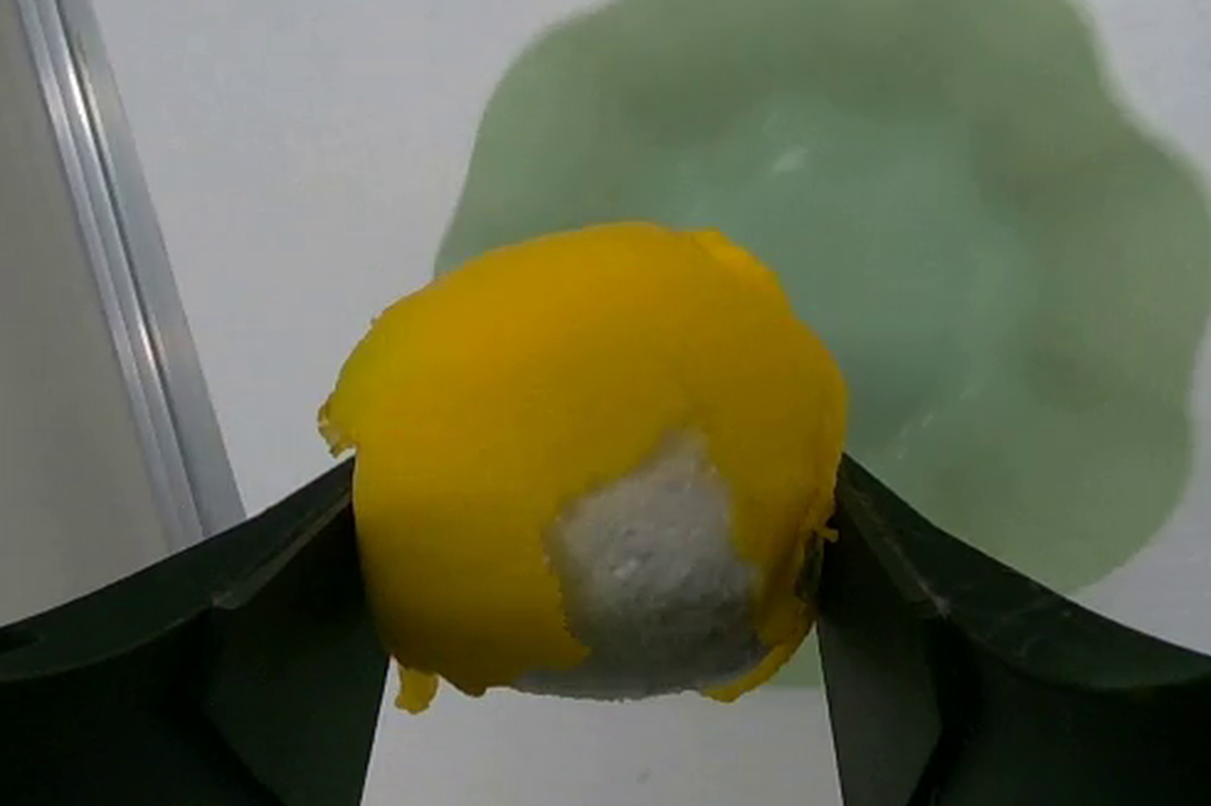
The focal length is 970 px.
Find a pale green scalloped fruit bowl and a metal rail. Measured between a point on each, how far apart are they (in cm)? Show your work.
Pale green scalloped fruit bowl: at (982, 252), depth: about 31.4 cm
Metal rail: at (107, 230), depth: about 44.2 cm
Difference across the image: about 35.8 cm
Depth difference = 44.2 - 31.4 = 12.8 cm
Distance = sqrt(difference across the image^2 + depth difference^2) = sqrt(35.8^2 + 12.8^2) = 38.0 cm
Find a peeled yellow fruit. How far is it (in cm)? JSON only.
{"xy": [588, 462], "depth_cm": 10.6}
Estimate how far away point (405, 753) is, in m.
0.43
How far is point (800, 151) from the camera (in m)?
0.33
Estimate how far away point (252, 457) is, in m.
0.42
